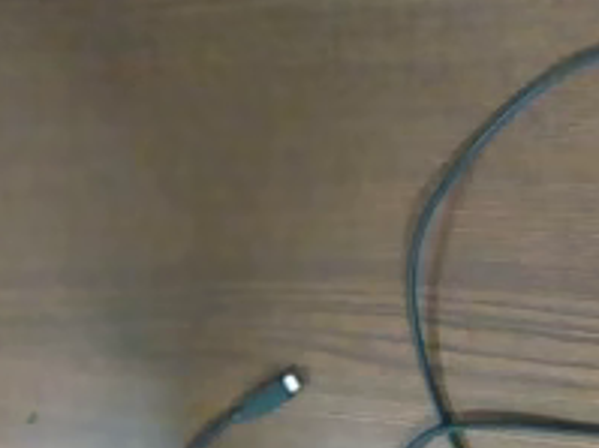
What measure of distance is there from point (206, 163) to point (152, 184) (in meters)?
0.034

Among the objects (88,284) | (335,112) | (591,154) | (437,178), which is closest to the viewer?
(591,154)

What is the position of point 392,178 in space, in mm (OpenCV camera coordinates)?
(43, -20, 438)

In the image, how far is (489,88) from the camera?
1.353ft

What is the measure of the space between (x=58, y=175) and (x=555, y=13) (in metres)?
0.279

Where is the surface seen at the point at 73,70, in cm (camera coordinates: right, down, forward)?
(-11.2, -7.9, 54.0)

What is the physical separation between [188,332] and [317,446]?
0.089 metres

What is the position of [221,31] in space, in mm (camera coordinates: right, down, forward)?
(-35, -92, 490)

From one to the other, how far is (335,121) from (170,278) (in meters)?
0.119

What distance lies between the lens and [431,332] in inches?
16.80

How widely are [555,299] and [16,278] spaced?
0.302m

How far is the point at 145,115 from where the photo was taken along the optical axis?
51.4cm

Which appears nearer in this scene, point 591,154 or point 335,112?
point 591,154

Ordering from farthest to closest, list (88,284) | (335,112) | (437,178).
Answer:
(88,284), (335,112), (437,178)

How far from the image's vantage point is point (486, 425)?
40.8cm

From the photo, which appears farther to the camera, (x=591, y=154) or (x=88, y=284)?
(x=88, y=284)

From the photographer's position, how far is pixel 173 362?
50.5 cm

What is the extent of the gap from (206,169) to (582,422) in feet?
0.718

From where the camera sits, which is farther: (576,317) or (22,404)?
(22,404)

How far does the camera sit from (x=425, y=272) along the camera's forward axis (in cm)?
42.9

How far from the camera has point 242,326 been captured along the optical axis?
1.582 feet

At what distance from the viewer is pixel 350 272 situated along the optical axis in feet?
1.476

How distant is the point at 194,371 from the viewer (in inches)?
19.61
